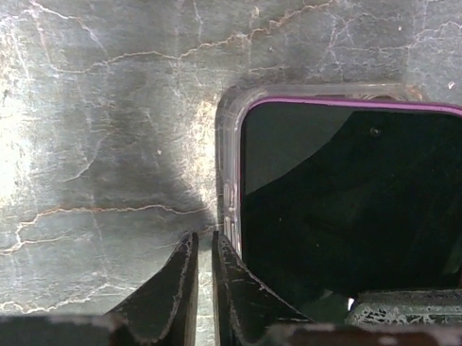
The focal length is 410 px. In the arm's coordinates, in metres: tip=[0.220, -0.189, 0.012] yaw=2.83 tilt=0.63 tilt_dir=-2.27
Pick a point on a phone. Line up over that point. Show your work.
Phone: pixel (364, 171)
Where the gripper would land: (202, 240)
Offset right in the image ≈ 0.048 m
Offset up in the image ≈ 0.029 m
Image right, in the arm's axes = (cos(yaw), sin(yaw)) = (cos(2.83), sin(2.83)) = (-0.952, 0.307)
Image up, in the arm's axes = (-sin(yaw), cos(yaw)) = (-0.307, -0.952)
Move = offset right × image right + offset up × image up = 0.048 × (-0.952, 0.307) + 0.029 × (-0.307, -0.952) = (-0.055, -0.013) m
Goal = tip + move = (0.220, -0.189) + (-0.055, -0.013) = (0.165, -0.202) m
Distance to move = √((-0.055)² + (-0.013)²) = 0.057 m
Already lined up (within 0.02 m)? 0.057 ≥ 0.02, so no
